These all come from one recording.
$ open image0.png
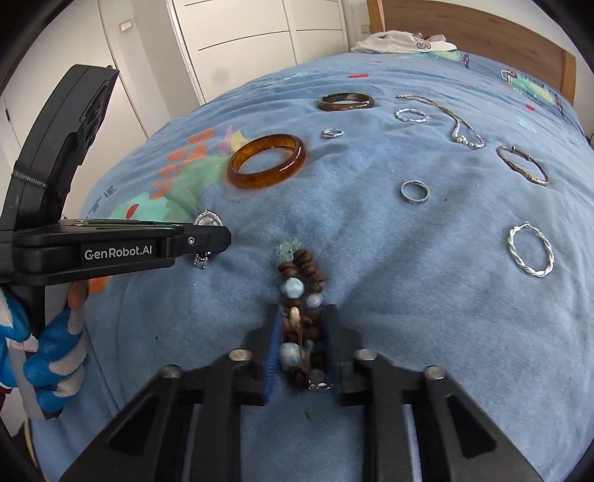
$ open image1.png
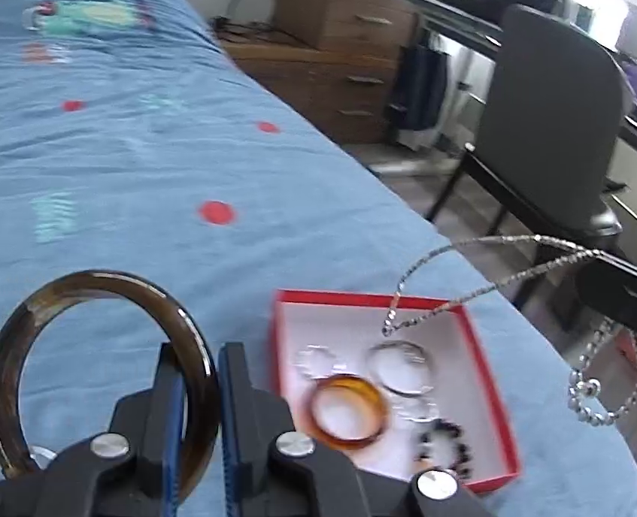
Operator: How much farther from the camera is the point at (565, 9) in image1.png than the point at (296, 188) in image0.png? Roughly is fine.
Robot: 1012 mm.
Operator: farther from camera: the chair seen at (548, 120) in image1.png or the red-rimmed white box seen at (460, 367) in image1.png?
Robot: The chair.
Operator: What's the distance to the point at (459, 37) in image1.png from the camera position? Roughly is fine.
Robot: 1369 mm.
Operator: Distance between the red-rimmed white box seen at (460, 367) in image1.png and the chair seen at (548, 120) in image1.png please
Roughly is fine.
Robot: 763 mm.
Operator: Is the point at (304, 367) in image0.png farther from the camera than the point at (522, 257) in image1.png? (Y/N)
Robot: N.
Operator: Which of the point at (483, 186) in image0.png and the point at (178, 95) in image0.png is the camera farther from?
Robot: The point at (178, 95) in image0.png.
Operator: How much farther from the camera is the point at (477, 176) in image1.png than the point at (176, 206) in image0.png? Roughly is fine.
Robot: 995 mm.
